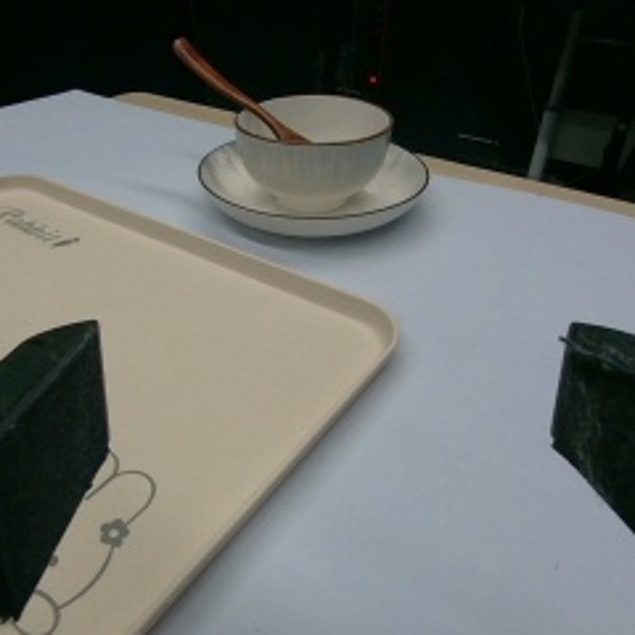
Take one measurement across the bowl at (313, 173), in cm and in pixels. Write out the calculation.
Actual size ≈ 10.2 cm
Edges: (239, 154), (384, 154)
Size in pixels = 384 − 239 = 145 px
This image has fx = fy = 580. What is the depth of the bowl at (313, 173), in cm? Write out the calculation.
Depth = focal length × actual size / size in pixels = 580 × 10.2 / 145 = 40.8 cm
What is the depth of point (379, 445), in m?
0.262
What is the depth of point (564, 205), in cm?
47.2
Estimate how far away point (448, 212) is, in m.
0.458
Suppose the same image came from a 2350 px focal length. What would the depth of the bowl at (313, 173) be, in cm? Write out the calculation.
Depth = focal length × actual size / size in pixels = 2350 × 10.2 / 145 = 165.3 cm
